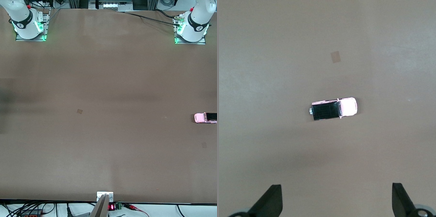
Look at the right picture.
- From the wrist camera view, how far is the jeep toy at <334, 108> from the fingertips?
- 0.366 meters
